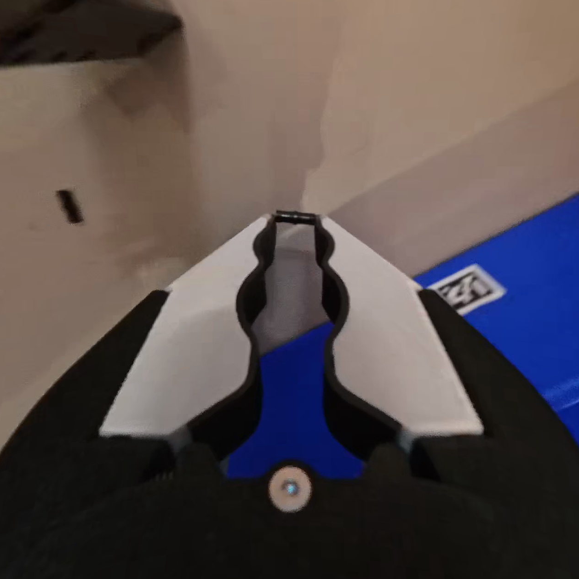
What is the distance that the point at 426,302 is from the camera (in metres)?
0.09

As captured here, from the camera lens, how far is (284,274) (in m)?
0.21

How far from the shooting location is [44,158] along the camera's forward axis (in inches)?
6.44

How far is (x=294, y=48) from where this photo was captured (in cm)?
14.6

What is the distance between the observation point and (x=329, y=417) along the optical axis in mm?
80

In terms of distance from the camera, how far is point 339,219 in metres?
0.19

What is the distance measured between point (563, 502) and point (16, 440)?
8.7cm

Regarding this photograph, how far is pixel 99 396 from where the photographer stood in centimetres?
7.2

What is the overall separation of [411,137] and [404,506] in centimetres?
16.4

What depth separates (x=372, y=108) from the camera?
0.534ft

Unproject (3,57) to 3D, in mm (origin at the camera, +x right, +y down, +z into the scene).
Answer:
(-51, -42, 64)

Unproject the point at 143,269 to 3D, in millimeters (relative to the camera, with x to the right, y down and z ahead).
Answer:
(-77, -12, 200)

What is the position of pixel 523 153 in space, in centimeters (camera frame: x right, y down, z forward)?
(12.1, -7.1, 18.1)

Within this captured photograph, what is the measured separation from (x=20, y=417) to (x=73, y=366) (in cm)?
22.4

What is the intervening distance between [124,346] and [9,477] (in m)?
0.03

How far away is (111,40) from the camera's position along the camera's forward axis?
10.1cm

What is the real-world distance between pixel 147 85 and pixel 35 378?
186 mm
